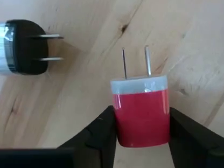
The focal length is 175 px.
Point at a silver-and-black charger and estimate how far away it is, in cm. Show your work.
Position in the image: (1, 47)
Edges: (7, 74), (8, 20)
Apparent size = sqrt((8 - 7)^2 + (74 - 20)^2) = 54 px
Actual size: about 2.8 cm
Depth = focal length * actual size / apparent size = 175 * 2.8 / 54 = 9.1 cm
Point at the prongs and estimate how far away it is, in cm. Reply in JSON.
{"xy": [148, 62], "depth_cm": 10.9}
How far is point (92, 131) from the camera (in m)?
0.072
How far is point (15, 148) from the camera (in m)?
0.122
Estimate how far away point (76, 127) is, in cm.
11.7
